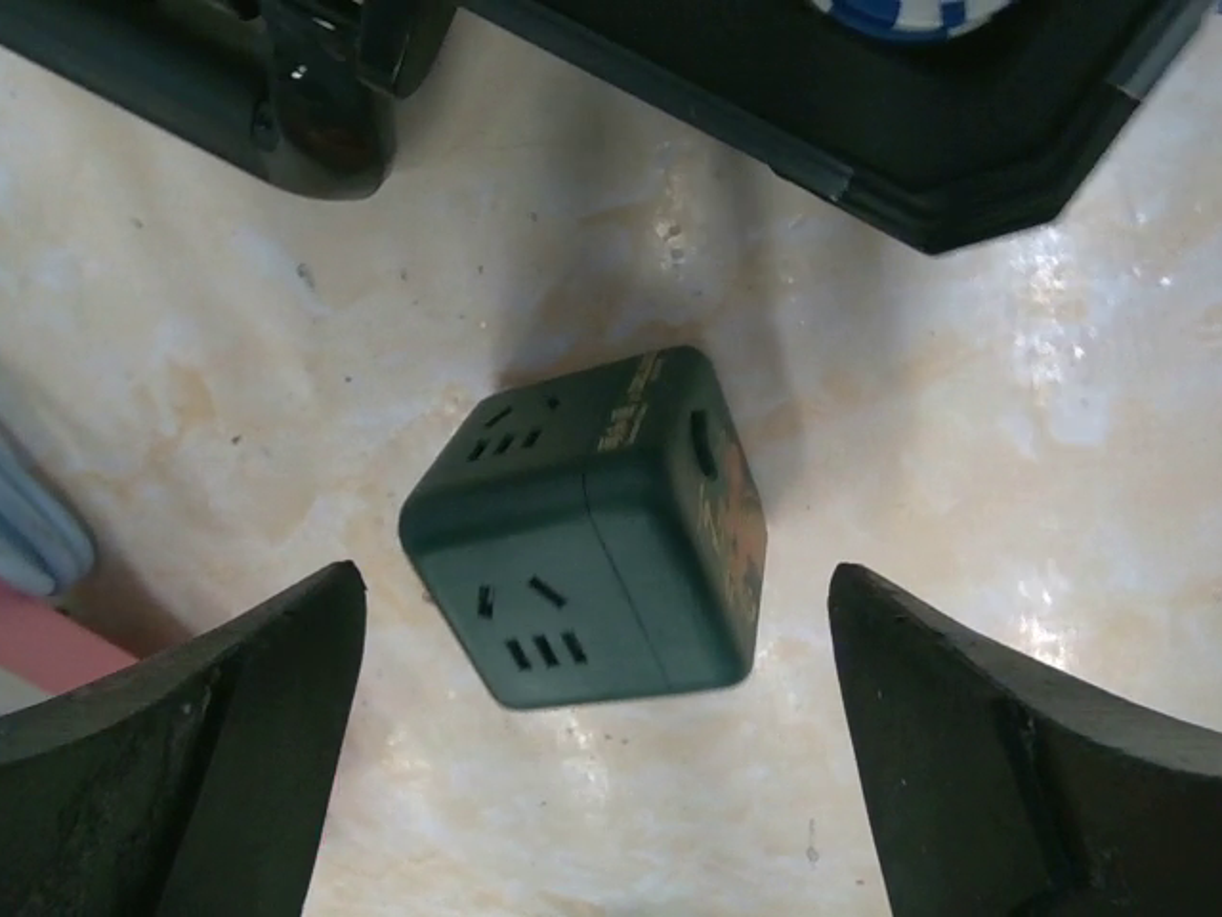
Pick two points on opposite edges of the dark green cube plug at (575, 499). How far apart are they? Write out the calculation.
Real span ≈ 6.9 cm
Endpoints: (545, 383), (627, 697)
Apparent span = √((627 - 545)² + (697 - 383)²) = 325 px
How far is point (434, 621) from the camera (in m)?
0.253
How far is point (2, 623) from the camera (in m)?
0.232
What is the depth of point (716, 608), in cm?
15.3
